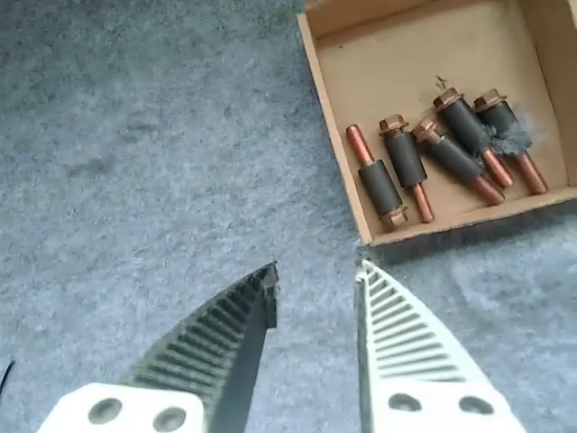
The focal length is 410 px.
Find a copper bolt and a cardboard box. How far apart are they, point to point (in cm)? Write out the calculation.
Copper bolt: at (496, 167), depth ≈ 26.1 cm
Cardboard box: at (377, 53), depth ≈ 28.1 cm
Offset in the image plane ≈ 10.8 cm
Depth offset = 28.1 - 26.1 = 2.0 cm
Straight-line distance = √(offset in the image plane² + depth offset²) = √(10.8² + 2.0²) = 11.0 cm
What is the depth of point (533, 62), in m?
0.267
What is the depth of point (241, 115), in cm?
29.2
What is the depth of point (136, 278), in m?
0.296
